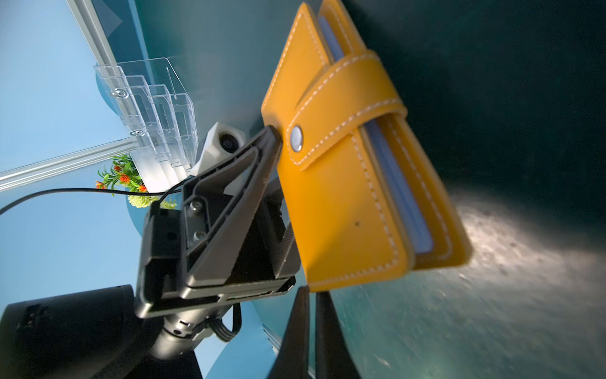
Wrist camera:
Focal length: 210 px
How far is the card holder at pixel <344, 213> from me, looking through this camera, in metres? 0.07 m or so.
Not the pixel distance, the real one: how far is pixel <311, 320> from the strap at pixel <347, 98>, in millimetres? roughly 281 mm
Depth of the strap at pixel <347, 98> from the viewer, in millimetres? 66 mm.
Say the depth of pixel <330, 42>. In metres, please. Close to 0.08 m.
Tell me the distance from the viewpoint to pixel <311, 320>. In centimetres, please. Roughly 27 cm.
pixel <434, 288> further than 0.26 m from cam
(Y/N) N.
